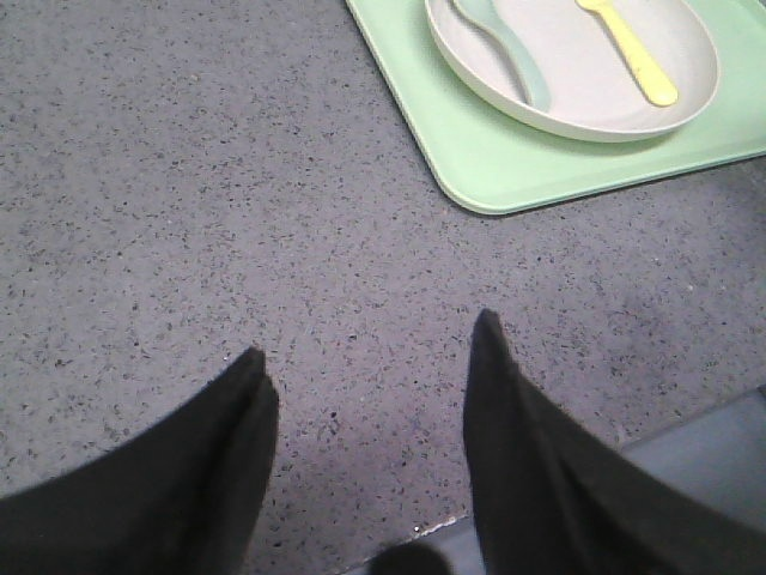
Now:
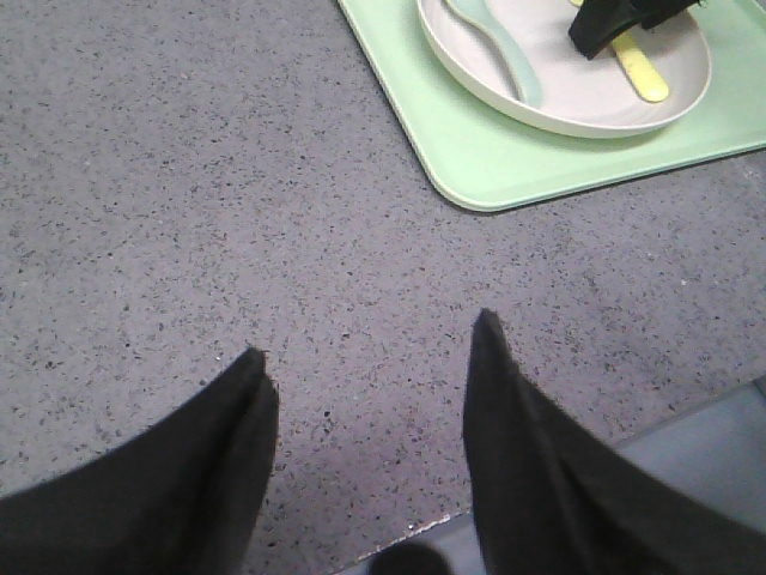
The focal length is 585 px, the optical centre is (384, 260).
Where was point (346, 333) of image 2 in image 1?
[353, 335]
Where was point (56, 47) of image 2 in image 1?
[67, 47]
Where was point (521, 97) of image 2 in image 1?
[528, 100]
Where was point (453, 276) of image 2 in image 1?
[459, 278]
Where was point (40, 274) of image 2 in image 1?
[49, 273]
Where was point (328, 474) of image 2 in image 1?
[334, 476]
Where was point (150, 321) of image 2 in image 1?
[158, 321]
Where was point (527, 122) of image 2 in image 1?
[535, 126]
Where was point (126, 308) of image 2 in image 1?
[135, 307]
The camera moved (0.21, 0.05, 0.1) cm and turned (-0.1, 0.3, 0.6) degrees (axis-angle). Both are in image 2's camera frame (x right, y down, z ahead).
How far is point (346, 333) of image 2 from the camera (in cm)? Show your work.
In image 1: (353, 335)
Lens distortion: small
Corrected for the turn = (353, 335) rotated by (0.1, -0.3, -0.6) degrees = (351, 334)
Parallax in x = 351 - 346 = 5 px, too small to triangulate
Depth by eye ≈ 30.3 cm
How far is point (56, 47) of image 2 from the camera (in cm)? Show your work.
In image 1: (67, 47)
Lens distortion: small
Corrected for the turn = (67, 47) rotated by (0.1, -0.3, -0.6) degrees = (61, 49)
Parallax in x = 61 - 56 = 5 px, too small to triangulate
Depth by eye ≈ 37.1 cm
